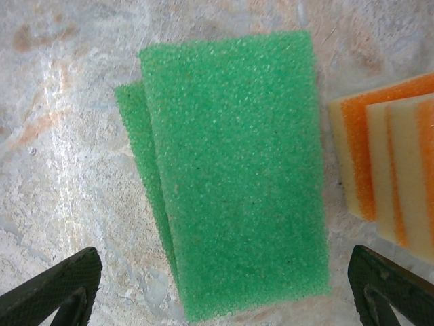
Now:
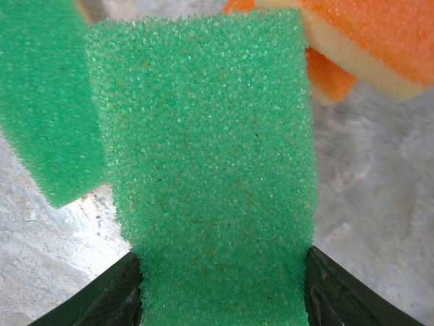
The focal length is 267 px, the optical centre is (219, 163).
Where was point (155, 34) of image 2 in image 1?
moved
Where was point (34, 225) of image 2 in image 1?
[126, 302]
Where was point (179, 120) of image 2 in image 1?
moved
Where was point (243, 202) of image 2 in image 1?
moved
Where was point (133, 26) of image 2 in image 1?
moved
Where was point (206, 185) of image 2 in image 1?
moved
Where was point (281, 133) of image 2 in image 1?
moved
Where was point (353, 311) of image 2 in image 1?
on the gripper
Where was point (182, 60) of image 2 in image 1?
moved
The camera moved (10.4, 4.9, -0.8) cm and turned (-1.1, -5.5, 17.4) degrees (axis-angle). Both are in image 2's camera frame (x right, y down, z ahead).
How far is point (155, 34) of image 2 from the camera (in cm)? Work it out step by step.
Match in image 1: it moved, so can't triangulate
Depth by eye ~ 7.5 cm
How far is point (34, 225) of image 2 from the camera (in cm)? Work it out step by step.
Match in image 1: (126, 302)
Lens distortion: small
With the camera's turn undone = (126, 302) rotated by (1.1, 5.5, -17.4) degrees = (197, 310)
Parallax in x = 197 - 34 = 163 px
Pixels from centre = 197 - 219 = -22 px
Depth = (focal length * move right - pixels from centre * move ahead) / parallax = (267 * 10.4 - (-22) * (-0.8)) / 163 = (2776.8 - 17.6) / 163 = 2759.2 / 163 = 16.9 cm
